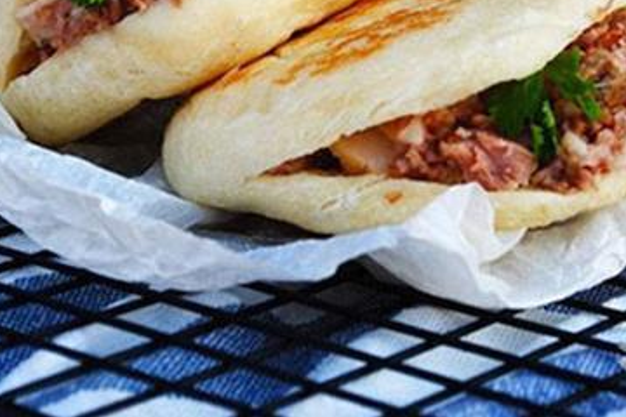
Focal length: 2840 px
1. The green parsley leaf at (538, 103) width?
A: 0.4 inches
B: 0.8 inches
B
